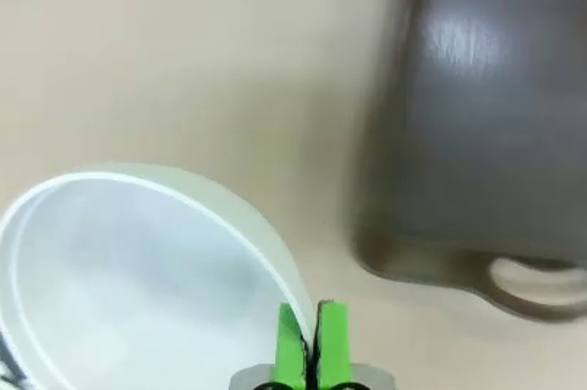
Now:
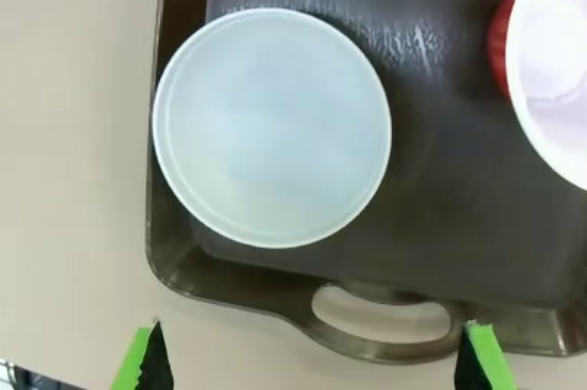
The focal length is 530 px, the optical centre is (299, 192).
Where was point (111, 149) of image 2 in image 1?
[300, 134]
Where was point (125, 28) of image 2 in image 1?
[328, 12]
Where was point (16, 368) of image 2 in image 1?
hidden
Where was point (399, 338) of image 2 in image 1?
[558, 301]
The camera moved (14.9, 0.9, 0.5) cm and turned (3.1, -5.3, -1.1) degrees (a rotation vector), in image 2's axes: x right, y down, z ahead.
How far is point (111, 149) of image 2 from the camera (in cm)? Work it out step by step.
In image 1: (300, 134)
Lens distortion: too large to triangulate
Estimated depth ≈ 31.8 cm
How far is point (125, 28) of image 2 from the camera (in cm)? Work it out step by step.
In image 1: (328, 12)
Lens distortion: too large to triangulate
Estimated depth ≈ 29.3 cm
